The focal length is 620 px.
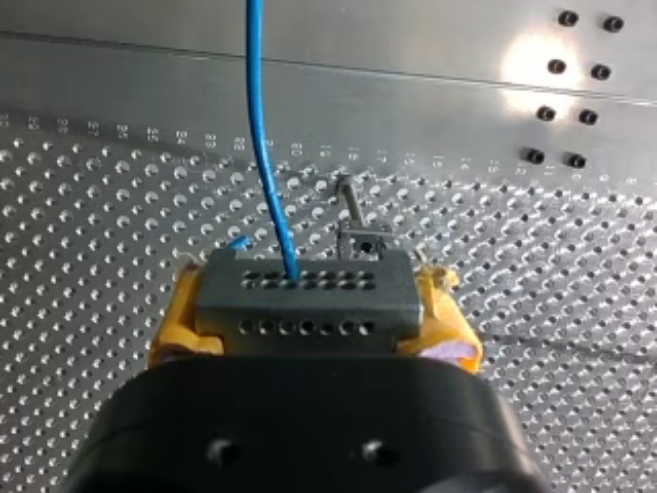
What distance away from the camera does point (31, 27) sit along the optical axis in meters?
0.42

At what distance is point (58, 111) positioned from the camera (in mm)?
437

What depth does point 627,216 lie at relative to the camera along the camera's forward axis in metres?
0.47

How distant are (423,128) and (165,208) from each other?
20.0cm

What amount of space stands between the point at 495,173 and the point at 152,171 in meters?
0.25

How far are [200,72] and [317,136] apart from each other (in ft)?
0.30

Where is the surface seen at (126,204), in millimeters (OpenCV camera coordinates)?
(-152, -32, 461)

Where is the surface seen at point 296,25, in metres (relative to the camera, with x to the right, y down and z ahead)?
(-0.022, -0.149, 0.422)

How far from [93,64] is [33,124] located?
0.06 meters

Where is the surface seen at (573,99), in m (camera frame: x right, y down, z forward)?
(0.171, -0.102, 0.442)

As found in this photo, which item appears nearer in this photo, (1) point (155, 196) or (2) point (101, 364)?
(1) point (155, 196)

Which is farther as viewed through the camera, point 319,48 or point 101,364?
point 101,364

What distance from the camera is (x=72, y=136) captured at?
44.4cm

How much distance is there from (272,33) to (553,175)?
0.743 feet

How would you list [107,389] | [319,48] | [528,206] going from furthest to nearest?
[107,389]
[528,206]
[319,48]

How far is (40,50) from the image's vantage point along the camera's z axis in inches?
16.62

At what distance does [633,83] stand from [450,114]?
4.95 inches

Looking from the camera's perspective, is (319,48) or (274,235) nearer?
(319,48)

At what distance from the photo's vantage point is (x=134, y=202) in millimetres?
461

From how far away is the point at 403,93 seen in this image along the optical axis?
1.440 feet

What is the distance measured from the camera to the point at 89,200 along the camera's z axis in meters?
0.46

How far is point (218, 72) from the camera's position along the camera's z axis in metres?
0.43

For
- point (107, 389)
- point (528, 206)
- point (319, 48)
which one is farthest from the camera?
point (107, 389)
